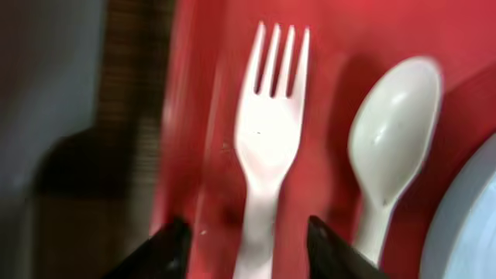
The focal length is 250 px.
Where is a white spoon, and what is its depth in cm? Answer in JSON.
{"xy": [395, 120], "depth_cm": 9.4}
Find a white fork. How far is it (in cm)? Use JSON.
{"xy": [269, 117], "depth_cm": 9.8}
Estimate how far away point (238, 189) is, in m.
0.105
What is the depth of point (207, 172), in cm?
10.3
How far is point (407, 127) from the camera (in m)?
0.094
